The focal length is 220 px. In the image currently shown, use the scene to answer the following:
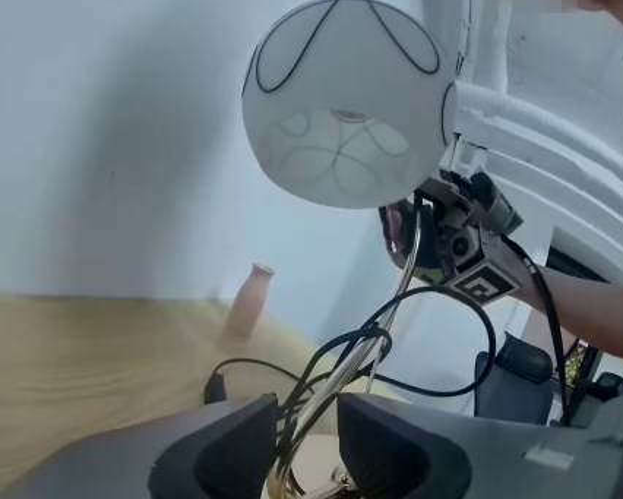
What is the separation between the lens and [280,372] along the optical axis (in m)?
0.329

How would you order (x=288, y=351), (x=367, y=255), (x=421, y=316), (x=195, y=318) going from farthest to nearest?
(x=367, y=255) → (x=421, y=316) → (x=288, y=351) → (x=195, y=318)

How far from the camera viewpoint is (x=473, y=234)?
0.190 m

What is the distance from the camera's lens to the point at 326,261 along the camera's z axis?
101.6 centimetres

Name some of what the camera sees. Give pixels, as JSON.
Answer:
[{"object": "shade", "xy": [350, 103]}]

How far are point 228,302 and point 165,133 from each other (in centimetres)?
37.0

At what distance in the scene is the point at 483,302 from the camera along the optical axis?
204 mm

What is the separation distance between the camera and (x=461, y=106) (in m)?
0.996

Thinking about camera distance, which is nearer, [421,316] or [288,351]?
[288,351]

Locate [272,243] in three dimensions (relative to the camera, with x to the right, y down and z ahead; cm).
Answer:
(-10.6, -1.7, 60.3)

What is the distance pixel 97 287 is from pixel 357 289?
4.258 ft

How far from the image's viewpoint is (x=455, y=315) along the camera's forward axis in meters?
1.125

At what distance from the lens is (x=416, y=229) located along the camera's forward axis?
0.679ft

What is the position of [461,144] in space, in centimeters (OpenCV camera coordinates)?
(92.6, -66.9, 119.5)

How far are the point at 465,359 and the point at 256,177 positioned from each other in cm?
142.5

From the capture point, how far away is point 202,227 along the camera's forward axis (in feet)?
1.276

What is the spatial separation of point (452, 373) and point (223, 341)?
1.356 metres

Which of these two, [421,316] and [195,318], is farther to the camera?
[421,316]
